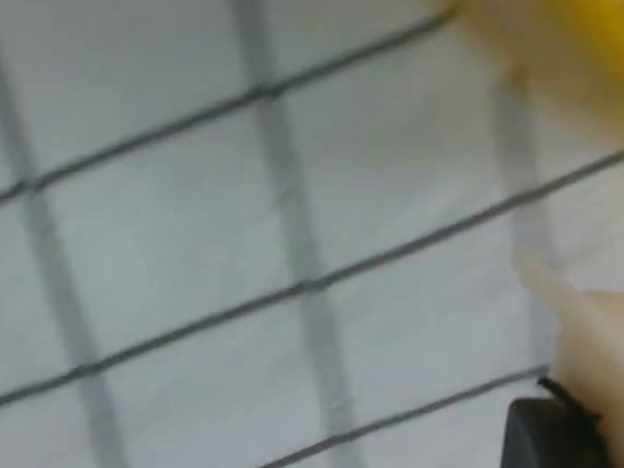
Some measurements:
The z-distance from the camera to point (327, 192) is 20.4 cm.
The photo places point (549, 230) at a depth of 21.6 cm.
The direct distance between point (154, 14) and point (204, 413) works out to 8.5 cm.
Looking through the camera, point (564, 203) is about 21.4 cm away.
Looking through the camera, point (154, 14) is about 18.6 cm away.
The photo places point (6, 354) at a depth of 20.1 cm.
